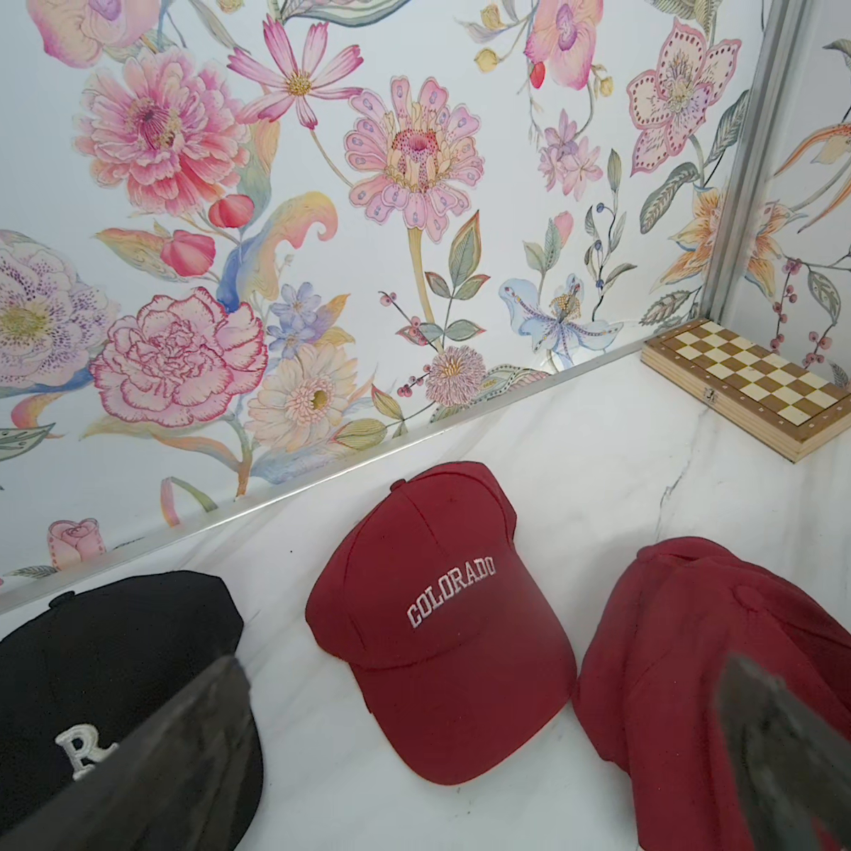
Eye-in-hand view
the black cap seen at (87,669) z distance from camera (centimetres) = 32
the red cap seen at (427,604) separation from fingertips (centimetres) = 28
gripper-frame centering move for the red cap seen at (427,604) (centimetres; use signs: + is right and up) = (-4, -19)
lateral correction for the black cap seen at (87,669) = left
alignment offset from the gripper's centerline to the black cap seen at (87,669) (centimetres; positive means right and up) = (-27, -20)
